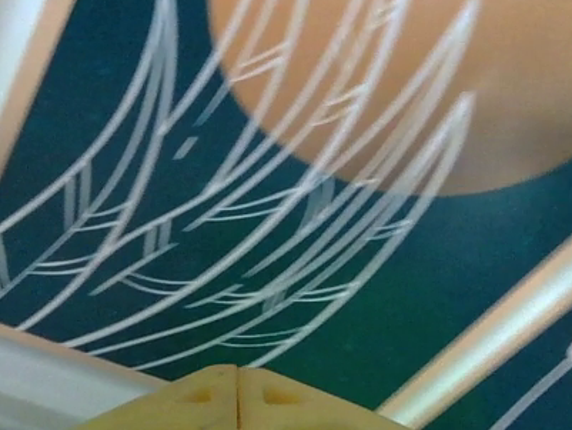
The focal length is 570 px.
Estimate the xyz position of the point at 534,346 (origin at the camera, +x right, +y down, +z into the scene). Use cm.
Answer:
(16.9, 8.9, 40.9)

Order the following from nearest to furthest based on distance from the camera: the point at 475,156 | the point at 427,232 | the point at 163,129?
1. the point at 163,129
2. the point at 475,156
3. the point at 427,232

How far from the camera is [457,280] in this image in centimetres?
36.5

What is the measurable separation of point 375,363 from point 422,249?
0.332 ft

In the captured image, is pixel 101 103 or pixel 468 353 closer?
pixel 101 103

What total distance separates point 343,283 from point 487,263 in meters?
0.088

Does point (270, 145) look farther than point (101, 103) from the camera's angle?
Yes

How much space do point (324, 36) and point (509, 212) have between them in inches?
6.13

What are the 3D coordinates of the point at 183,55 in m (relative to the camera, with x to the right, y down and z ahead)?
(-0.048, -0.075, 0.259)

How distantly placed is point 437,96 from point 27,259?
0.244 metres

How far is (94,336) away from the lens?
0.360 metres

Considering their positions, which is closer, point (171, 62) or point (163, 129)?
point (171, 62)

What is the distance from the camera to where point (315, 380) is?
0.408 metres

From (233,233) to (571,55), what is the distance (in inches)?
7.63

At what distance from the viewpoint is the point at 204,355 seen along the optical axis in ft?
1.249

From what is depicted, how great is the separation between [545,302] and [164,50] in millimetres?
289

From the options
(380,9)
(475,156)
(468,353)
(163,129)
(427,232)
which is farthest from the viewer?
(468,353)

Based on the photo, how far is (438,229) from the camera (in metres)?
0.339

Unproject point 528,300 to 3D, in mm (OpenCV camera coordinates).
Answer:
(155, 55, 383)

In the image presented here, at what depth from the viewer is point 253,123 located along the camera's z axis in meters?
0.285

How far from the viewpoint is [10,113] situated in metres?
0.264

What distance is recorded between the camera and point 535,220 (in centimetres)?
34.4

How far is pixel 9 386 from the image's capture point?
1.235ft
